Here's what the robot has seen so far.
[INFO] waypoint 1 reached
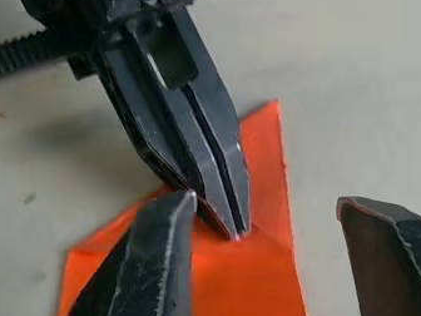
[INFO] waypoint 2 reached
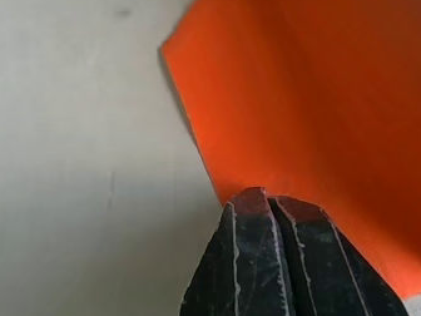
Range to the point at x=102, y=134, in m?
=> 0.116 meters
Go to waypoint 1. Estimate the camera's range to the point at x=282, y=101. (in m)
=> 0.206 meters
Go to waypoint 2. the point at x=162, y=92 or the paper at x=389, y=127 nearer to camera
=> The paper at x=389, y=127
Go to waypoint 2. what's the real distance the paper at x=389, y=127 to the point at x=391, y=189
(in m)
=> 0.013 meters
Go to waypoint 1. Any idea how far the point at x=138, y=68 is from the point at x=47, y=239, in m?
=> 0.062 meters
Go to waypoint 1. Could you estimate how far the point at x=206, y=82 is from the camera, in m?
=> 0.159 meters
